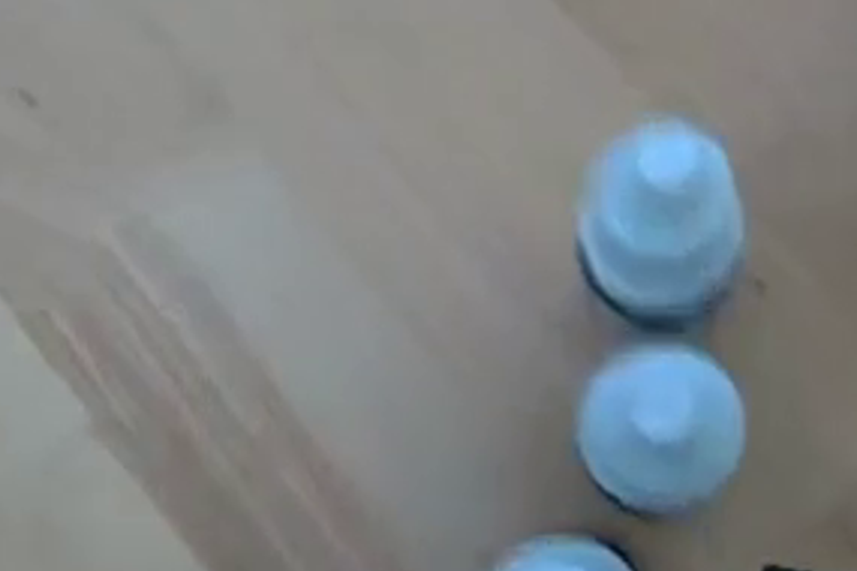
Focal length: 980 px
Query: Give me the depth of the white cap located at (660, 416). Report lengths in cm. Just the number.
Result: 9.2
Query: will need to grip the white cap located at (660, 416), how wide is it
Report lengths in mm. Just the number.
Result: 17
